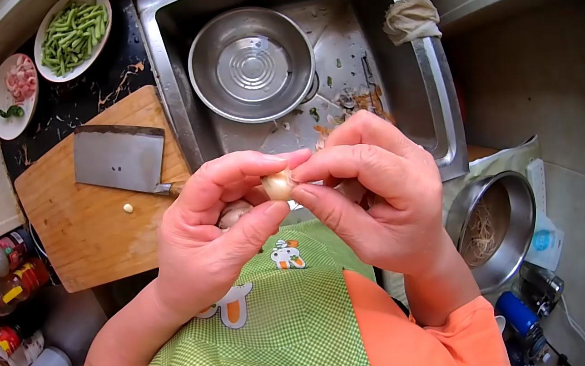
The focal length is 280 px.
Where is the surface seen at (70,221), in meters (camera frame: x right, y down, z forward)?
(-0.449, 0.069, 0.438)

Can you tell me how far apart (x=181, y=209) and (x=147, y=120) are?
341mm

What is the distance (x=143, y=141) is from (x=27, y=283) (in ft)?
1.491

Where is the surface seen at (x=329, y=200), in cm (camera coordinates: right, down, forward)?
(2.1, 0.9, 15.4)

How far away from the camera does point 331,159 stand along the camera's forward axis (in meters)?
0.144

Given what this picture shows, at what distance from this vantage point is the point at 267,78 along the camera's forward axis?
69.1cm

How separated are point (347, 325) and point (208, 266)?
0.135 metres

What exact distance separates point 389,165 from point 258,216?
8.0 centimetres

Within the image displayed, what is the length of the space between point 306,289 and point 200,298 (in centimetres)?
12.0

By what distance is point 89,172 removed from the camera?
421mm

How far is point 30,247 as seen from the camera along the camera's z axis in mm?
433

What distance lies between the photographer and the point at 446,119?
0.502 metres

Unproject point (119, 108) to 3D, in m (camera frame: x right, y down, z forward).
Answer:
(-0.289, -0.140, 0.408)

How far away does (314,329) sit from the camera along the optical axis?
21.2cm

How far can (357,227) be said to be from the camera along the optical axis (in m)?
0.154

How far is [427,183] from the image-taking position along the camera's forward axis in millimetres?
134

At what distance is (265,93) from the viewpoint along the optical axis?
669 millimetres
